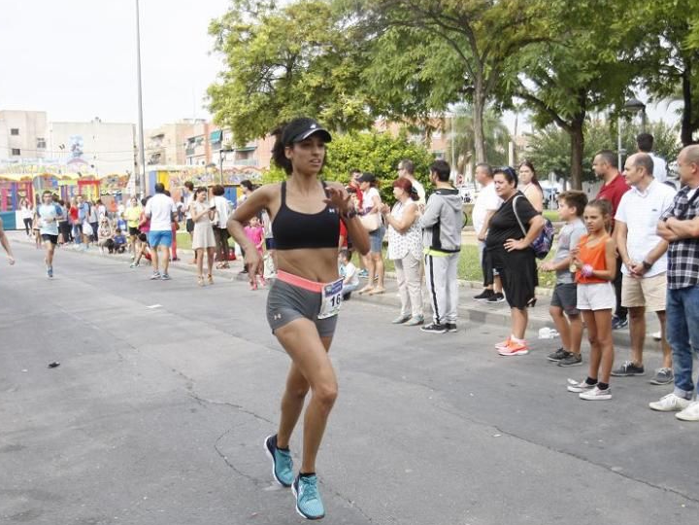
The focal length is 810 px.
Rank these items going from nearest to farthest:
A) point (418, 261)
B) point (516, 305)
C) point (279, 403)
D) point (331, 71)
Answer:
point (279, 403) → point (516, 305) → point (418, 261) → point (331, 71)

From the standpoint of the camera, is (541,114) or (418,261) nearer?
(418,261)

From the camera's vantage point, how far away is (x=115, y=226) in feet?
92.9

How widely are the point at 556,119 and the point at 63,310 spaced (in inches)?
988

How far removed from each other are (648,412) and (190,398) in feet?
11.4

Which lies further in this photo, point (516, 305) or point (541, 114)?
point (541, 114)

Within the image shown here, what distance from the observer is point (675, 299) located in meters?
5.88

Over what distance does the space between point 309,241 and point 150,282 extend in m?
13.2

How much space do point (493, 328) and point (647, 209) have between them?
10.5ft

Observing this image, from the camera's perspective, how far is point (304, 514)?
12.8 feet

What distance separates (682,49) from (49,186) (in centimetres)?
4183

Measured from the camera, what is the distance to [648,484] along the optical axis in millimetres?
4521

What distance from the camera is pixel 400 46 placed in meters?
29.5

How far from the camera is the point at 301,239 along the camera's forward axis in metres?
4.04

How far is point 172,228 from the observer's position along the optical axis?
706 inches

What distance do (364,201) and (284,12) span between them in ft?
72.2

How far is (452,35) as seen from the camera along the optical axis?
26734mm

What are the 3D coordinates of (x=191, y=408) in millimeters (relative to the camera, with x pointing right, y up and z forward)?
(-1210, -1120, 6153)

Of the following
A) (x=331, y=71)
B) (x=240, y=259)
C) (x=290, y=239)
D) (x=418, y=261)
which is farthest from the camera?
(x=331, y=71)

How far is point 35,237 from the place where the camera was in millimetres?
36341

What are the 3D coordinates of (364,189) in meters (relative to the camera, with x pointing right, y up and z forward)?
(0.23, 1.12, 12.47)

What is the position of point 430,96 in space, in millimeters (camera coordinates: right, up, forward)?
(2861, 5872, 29068)

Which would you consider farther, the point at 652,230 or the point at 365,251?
the point at 652,230
